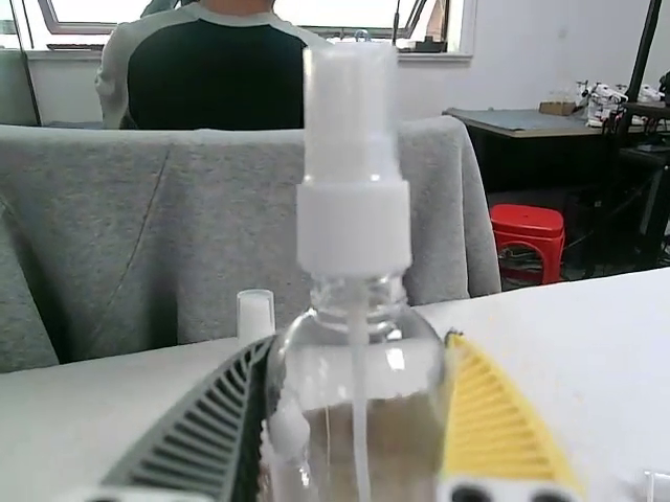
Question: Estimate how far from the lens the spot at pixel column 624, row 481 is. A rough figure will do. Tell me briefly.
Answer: Close to 31 centimeters.

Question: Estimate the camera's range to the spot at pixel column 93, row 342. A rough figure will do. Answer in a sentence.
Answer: The camera is 48 centimeters from the spot at pixel column 93, row 342.

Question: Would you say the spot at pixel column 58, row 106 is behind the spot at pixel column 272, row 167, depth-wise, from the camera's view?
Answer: yes

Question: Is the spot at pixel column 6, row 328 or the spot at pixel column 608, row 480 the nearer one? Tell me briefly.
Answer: the spot at pixel column 608, row 480

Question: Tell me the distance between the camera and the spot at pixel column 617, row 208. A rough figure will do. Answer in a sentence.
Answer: The camera is 221 centimeters from the spot at pixel column 617, row 208.

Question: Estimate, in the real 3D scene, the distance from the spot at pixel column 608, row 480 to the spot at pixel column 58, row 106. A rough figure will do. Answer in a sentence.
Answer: The distance is about 250 centimeters.

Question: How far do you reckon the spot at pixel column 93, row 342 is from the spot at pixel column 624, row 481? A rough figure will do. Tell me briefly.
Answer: approx 47 centimeters

